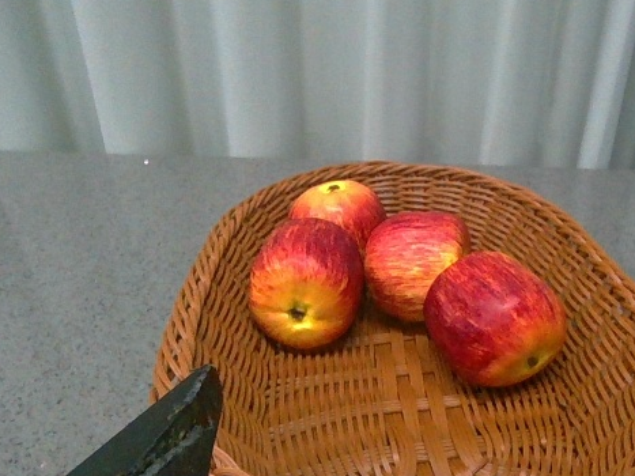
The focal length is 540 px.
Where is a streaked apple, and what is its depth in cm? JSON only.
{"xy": [495, 320], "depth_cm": 26.4}
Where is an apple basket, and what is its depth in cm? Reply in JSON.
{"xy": [362, 463], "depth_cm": 25.2}
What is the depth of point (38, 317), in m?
0.365
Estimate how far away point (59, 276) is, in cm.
40.9
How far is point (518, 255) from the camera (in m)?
0.390
